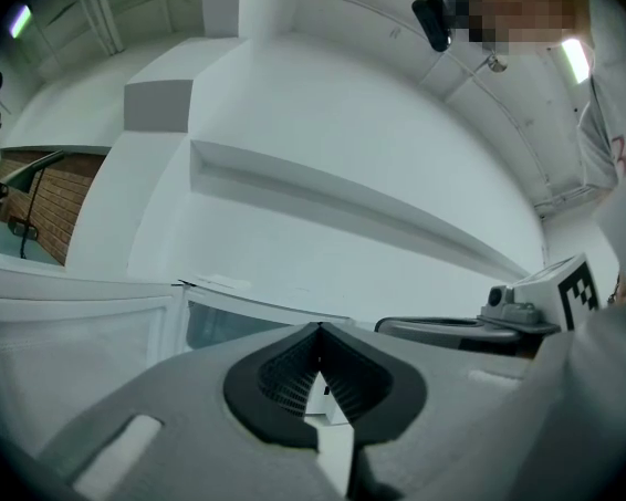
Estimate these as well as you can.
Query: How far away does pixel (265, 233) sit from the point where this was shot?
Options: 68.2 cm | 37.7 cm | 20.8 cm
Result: 68.2 cm
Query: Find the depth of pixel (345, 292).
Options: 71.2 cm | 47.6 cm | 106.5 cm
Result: 71.2 cm
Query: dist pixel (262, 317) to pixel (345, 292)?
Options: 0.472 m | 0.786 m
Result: 0.472 m
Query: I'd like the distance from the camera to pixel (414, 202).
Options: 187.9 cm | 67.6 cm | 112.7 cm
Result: 67.6 cm
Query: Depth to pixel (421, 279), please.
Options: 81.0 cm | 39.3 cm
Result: 81.0 cm
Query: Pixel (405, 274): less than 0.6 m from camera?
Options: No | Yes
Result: No
